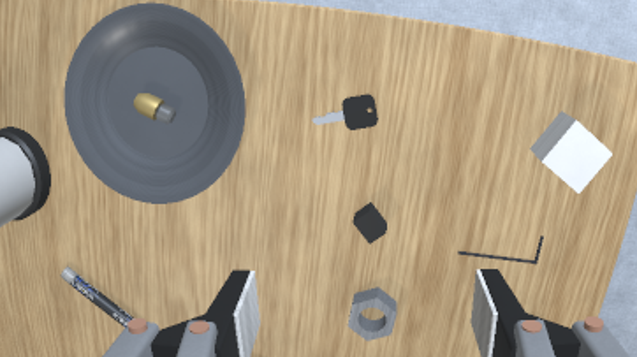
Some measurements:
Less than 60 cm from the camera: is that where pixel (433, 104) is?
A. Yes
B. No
A
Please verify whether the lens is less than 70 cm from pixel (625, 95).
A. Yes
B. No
A
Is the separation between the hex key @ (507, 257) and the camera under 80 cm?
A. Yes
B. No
A
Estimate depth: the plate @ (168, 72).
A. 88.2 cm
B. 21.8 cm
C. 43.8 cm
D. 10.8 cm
C
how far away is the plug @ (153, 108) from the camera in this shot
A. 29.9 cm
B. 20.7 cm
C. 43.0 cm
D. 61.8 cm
C
